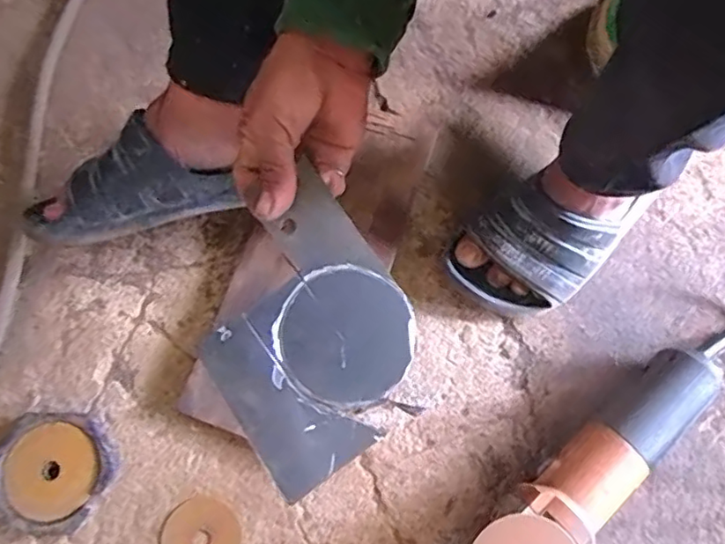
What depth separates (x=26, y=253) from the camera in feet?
1.90

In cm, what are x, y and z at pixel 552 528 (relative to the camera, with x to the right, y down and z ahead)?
(14.2, 19.1, 42.8)

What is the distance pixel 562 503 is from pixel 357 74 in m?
0.34

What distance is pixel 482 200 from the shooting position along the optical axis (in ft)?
1.95

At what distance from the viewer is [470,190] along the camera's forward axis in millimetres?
598

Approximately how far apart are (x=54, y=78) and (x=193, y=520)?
46.6cm

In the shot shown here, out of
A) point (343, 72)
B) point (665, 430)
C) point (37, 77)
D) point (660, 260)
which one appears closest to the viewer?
point (343, 72)

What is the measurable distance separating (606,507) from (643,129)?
28.7 cm

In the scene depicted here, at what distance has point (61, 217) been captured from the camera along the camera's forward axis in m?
0.51

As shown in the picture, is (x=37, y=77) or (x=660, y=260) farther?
(x=37, y=77)

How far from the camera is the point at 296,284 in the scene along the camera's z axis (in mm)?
375

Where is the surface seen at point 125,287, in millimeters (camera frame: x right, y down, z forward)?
(-224, 15, 574)

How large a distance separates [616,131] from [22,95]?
23.18 inches

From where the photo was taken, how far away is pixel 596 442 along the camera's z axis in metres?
0.46

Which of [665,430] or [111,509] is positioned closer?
[665,430]

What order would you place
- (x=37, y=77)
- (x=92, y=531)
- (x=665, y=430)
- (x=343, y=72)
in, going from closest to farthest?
(x=343, y=72)
(x=665, y=430)
(x=92, y=531)
(x=37, y=77)

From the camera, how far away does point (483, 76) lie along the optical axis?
632mm

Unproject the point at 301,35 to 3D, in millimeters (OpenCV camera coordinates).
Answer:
(-34, -136, 344)

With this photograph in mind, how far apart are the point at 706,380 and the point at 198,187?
0.47m

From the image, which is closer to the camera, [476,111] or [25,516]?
[25,516]

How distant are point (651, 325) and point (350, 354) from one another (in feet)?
1.10

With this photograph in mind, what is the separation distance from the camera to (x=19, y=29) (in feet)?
2.17

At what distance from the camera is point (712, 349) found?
0.52 meters
